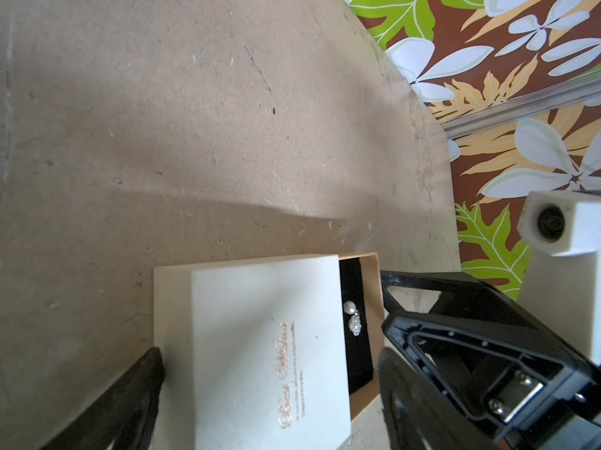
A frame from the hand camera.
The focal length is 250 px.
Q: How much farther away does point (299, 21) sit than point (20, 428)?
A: About 5.4 inches.
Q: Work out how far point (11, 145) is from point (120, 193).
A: About 1.3 inches, straight-line.
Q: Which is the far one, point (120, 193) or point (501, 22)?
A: Looks like point (501, 22).
